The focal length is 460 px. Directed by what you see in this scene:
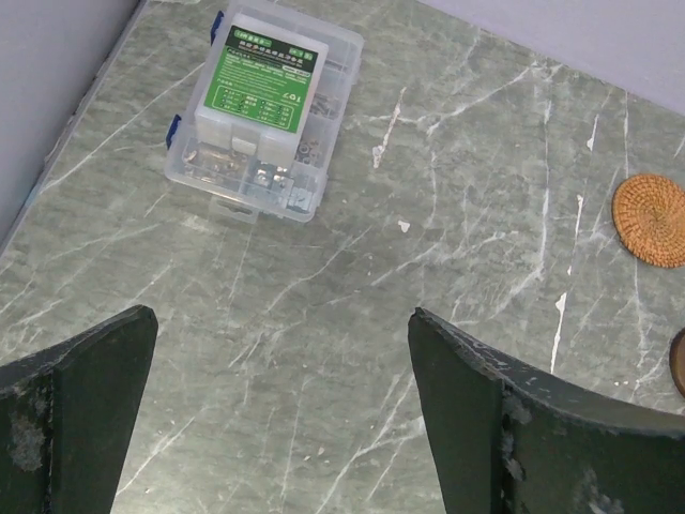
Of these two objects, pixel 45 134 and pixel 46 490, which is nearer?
pixel 46 490

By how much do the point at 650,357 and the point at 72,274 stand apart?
56.0cm

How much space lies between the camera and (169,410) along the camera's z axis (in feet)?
1.207

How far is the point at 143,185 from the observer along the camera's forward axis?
409 mm

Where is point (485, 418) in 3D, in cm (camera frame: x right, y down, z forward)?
(2.7, 3.1, 9.1)

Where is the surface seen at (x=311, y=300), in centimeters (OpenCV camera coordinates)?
(-2.9, 4.0, 42.1)

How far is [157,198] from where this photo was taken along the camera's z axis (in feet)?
1.343

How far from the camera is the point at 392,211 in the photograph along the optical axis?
1.522 ft

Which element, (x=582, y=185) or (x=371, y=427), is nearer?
(x=371, y=427)

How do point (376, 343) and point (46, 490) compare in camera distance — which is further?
point (376, 343)

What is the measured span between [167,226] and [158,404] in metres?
0.154

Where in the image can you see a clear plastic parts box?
(265,108)

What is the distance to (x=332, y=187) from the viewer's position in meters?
0.454

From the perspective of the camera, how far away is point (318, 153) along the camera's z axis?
1.364 ft

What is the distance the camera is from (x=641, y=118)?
1.886 feet

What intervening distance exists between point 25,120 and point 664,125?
0.683 meters

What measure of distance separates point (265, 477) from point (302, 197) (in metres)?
0.236

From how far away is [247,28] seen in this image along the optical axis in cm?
37.6
